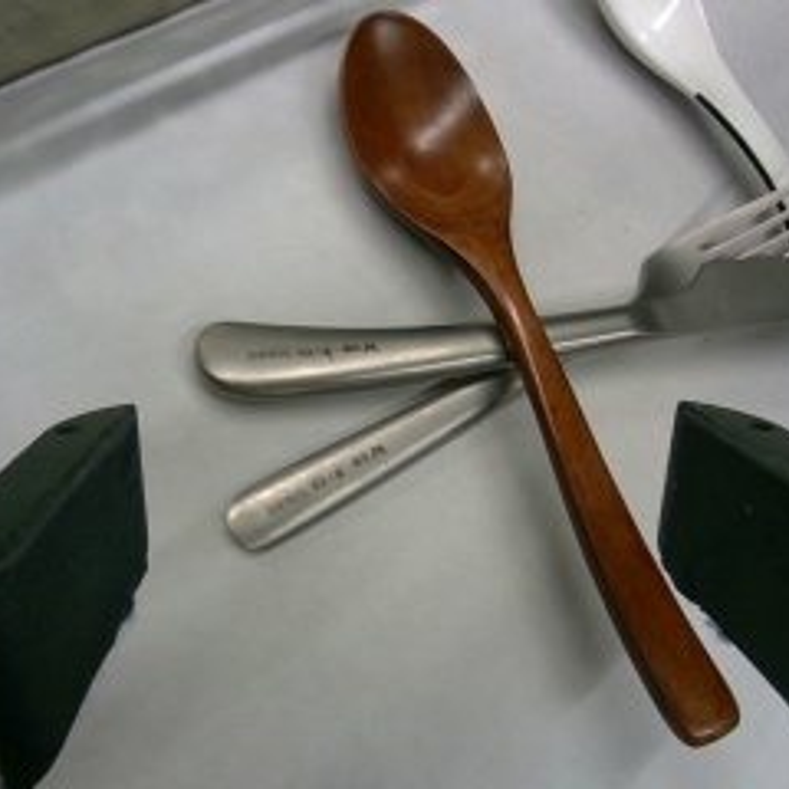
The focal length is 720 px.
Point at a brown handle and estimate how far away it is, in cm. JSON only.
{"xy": [688, 692], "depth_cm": 14.1}
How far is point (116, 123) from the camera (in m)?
0.17
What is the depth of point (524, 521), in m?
0.17
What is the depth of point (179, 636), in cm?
14.1
